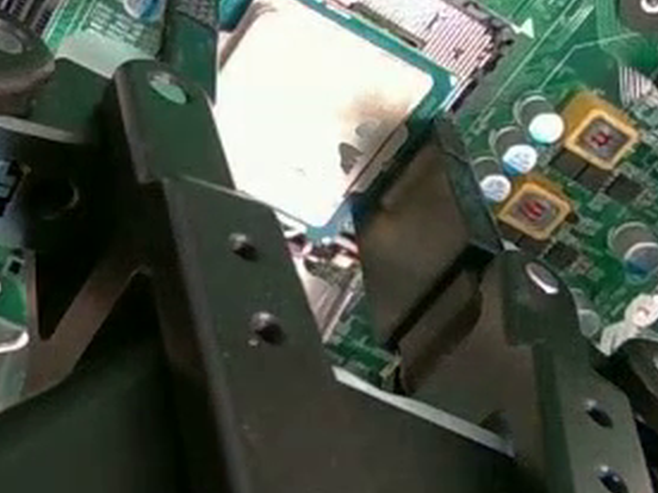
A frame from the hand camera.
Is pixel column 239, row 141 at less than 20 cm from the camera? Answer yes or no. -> Yes.
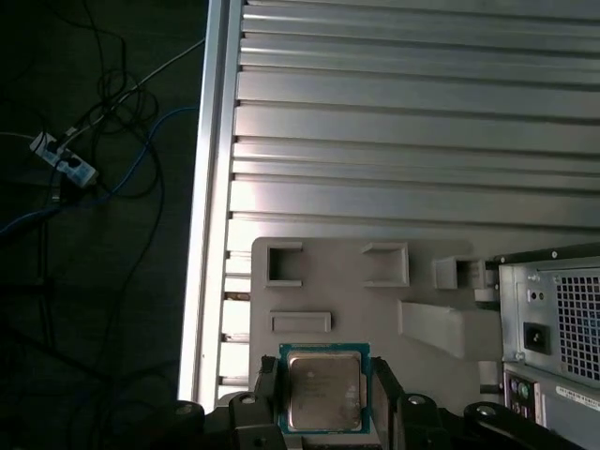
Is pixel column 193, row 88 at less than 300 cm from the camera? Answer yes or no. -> Yes.
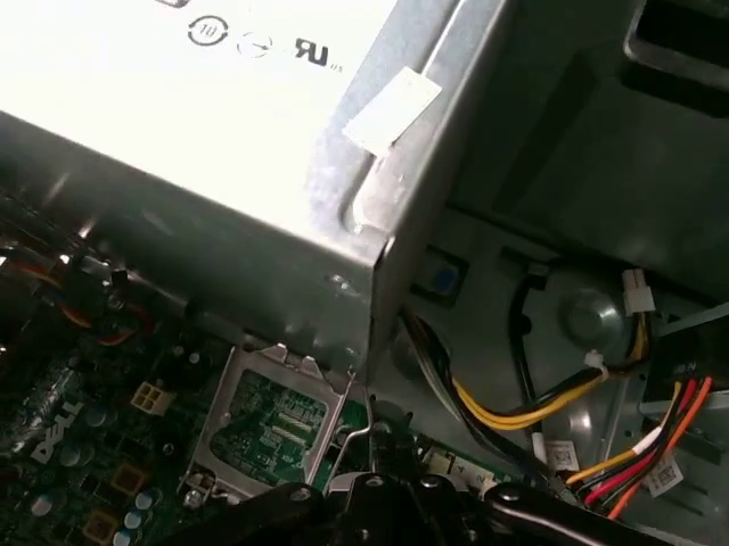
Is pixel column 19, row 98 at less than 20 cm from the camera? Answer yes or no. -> Yes.
